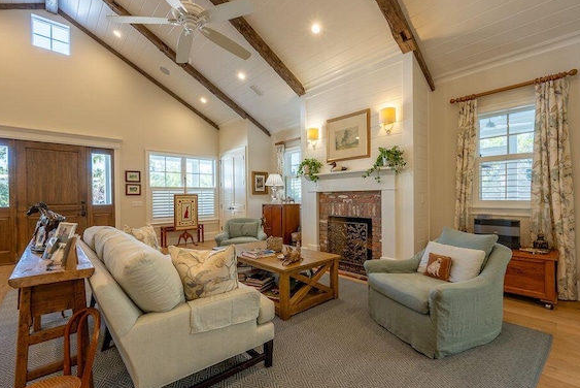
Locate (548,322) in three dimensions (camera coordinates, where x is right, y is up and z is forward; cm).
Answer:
(251, -125, 267)

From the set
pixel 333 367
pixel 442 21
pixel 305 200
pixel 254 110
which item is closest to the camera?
pixel 333 367

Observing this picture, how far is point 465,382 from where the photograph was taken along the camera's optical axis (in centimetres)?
184

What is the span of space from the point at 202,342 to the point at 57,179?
215 inches

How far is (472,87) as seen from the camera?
3.91 metres

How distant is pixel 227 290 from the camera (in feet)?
6.12

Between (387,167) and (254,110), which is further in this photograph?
(254,110)

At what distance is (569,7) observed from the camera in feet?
9.69

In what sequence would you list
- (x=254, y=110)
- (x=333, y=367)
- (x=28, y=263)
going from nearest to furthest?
(x=28, y=263), (x=333, y=367), (x=254, y=110)

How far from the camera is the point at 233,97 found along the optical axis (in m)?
6.24

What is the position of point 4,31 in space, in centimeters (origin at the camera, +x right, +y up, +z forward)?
(-501, 284, 480)

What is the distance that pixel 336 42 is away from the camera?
413cm

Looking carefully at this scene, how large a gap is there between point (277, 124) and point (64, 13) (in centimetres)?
467

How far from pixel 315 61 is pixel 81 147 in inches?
193

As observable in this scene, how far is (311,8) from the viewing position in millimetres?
3722

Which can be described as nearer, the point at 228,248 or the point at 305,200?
the point at 228,248

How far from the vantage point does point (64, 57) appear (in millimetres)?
5381

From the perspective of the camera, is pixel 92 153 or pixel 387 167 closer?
pixel 387 167

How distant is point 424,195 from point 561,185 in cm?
145

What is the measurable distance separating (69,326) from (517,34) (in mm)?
5033

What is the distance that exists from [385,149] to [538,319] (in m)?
2.50

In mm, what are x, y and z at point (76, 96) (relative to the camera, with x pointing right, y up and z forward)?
(-4278, 1950, 5483)

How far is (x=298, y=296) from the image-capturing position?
2.89m
